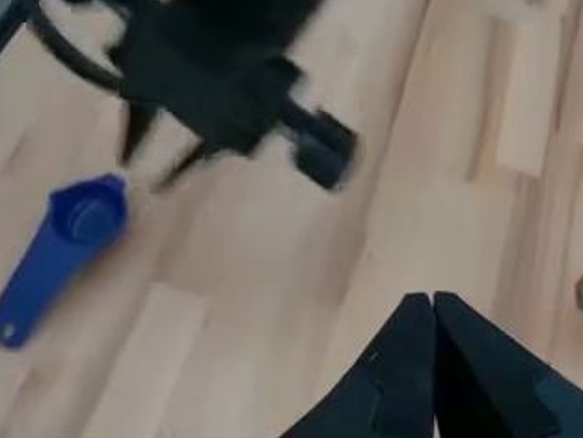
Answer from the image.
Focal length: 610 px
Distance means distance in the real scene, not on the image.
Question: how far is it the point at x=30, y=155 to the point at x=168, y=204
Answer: 0.11 metres

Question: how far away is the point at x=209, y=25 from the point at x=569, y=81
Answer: 0.42 metres

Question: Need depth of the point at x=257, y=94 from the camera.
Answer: 0.26 metres

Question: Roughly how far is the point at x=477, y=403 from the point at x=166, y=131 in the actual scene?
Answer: 0.46 metres

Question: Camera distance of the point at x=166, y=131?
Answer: 0.51 metres

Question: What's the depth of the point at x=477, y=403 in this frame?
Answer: 0.07 metres

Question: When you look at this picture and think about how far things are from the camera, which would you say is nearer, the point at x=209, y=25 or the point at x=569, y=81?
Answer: the point at x=209, y=25

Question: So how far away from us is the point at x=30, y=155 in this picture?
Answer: 0.50 metres

